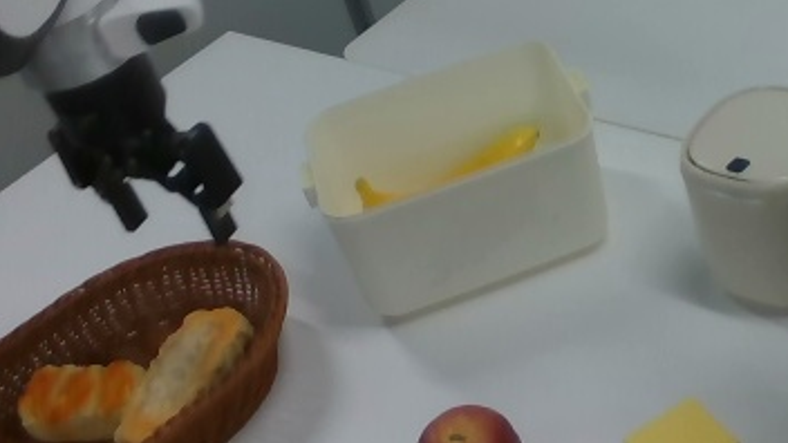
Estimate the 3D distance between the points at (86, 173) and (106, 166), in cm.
5.8
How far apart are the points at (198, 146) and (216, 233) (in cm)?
8.4
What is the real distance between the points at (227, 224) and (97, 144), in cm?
11.7
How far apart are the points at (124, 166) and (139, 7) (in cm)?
14.7
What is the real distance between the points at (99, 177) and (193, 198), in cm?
8.4
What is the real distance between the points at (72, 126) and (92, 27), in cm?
8.6
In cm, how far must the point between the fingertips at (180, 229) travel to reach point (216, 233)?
5.2
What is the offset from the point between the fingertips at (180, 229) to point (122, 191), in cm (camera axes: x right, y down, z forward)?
-4.6, -3.0, 0.1
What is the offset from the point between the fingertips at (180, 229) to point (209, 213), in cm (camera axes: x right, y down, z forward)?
3.5, -1.6, -4.4
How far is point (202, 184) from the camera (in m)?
0.995
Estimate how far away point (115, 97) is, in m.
0.958
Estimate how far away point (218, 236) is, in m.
1.036
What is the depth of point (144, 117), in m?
0.978
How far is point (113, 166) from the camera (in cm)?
102.0
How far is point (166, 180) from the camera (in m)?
1.003
